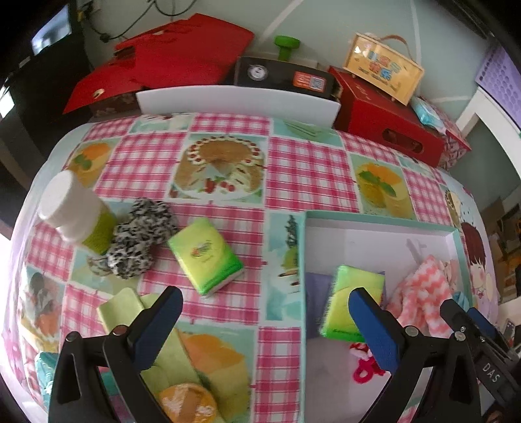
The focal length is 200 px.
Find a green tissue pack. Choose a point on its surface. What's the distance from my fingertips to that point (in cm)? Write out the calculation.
Where the fingertips would meet: at (263, 281), depth ≈ 13.1 cm
Green tissue pack: at (205, 257), depth ≈ 17.0 cm
Ahead = object depth - fingertip depth = 17.0 - 13.1 = 3.9 cm
Right of the fingertips ≈ -5.1 cm
Down from the fingertips ≈ -1.0 cm
Straight-line distance = √(ahead² + right² + down²) = √(3.9² + (-5.1)² + (-1.0)²) = 6.5 cm
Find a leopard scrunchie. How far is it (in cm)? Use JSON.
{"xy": [140, 238], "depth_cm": 16.3}
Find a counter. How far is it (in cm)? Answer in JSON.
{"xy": [309, 163], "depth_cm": 26.4}
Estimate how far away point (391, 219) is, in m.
0.208
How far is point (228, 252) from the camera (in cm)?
17.6
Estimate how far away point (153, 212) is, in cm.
18.7
